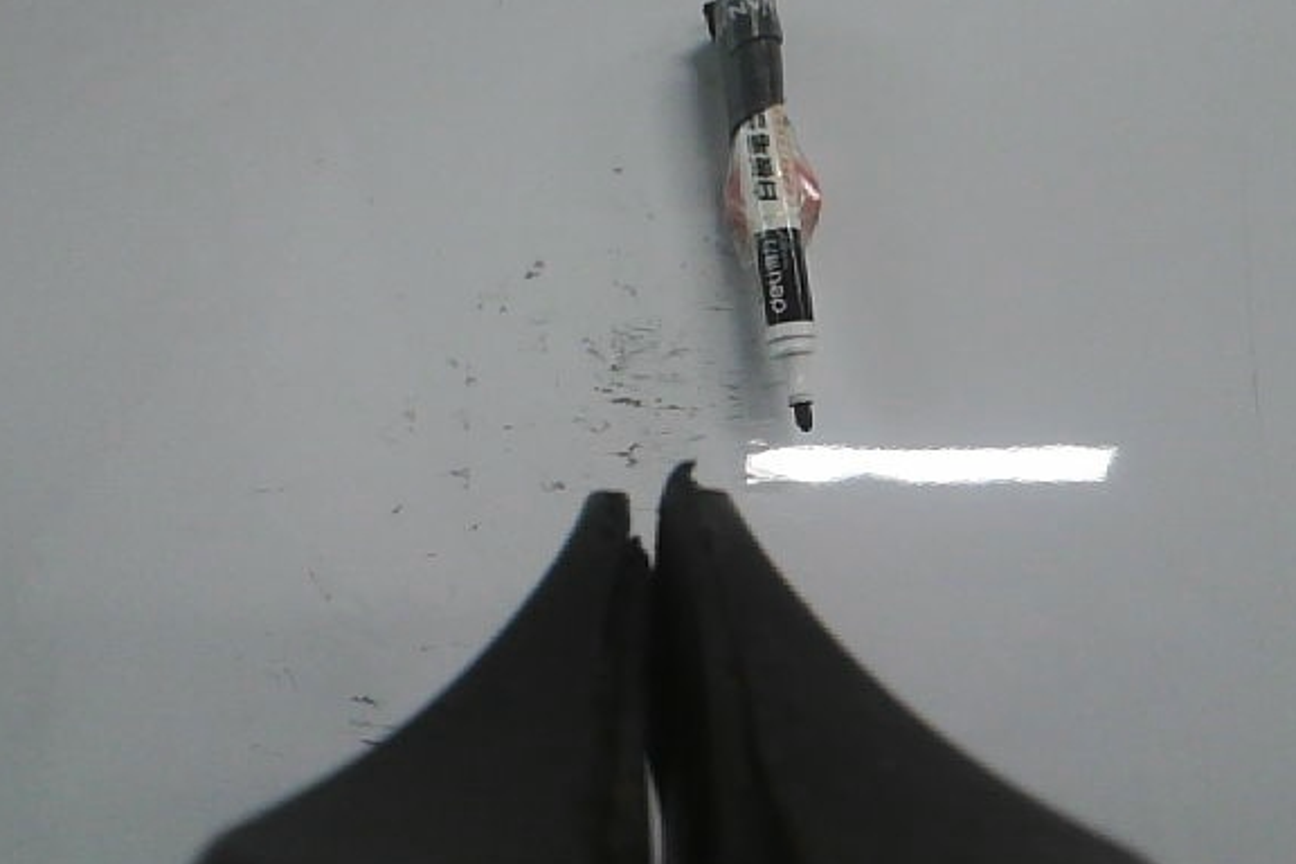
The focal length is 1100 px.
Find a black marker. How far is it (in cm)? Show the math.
Location: (770, 203)
Edges: (728, 215), (819, 193)
Apparent size = sqrt((819 - 728)^2 + (215 - 193)^2) = 94 px
Physical size: about 3.0 cm
Distance = focal length * physical size / apparent size = 1100 * 3.0 / 94 = 35.1 cm
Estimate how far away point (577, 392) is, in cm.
33.9
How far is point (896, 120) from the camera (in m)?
0.35
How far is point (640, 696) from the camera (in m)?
0.09
